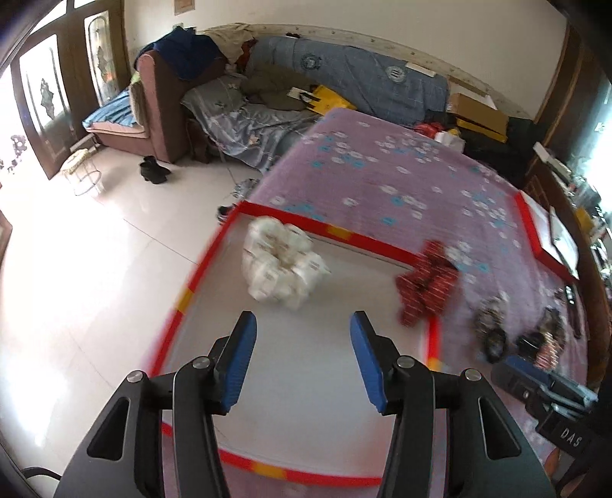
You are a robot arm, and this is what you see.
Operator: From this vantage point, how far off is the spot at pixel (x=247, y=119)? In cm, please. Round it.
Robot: It's 116 centimeters away.
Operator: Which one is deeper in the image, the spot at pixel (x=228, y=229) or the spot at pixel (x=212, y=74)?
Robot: It would be the spot at pixel (x=212, y=74).
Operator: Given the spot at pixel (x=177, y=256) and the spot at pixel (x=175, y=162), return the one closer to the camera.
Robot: The spot at pixel (x=177, y=256) is nearer.
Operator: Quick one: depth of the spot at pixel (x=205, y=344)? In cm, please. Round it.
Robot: It's about 20 centimeters away.
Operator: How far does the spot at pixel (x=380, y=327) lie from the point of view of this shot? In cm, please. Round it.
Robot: Close to 24 centimeters.
